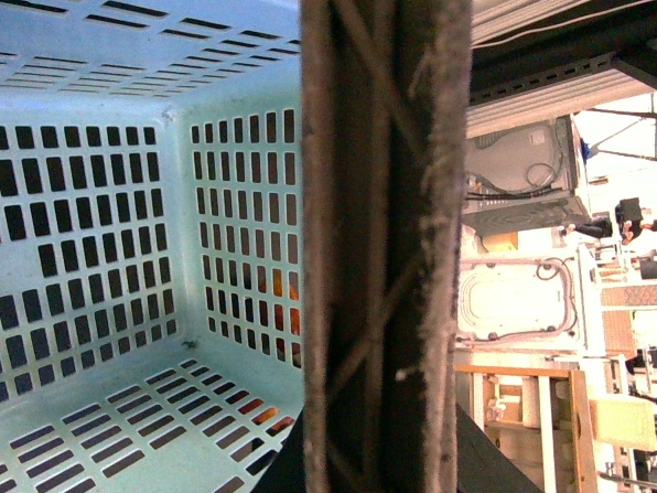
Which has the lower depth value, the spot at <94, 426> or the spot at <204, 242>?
The spot at <94, 426> and the spot at <204, 242> differ in depth, and the closer of them is the spot at <94, 426>.
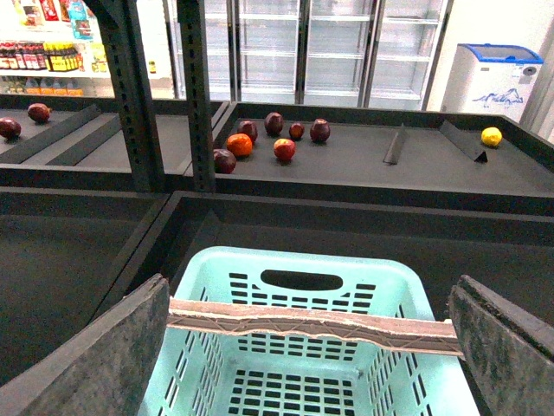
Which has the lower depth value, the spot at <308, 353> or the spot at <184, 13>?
The spot at <308, 353> and the spot at <184, 13> differ in depth, and the closer of them is the spot at <308, 353>.
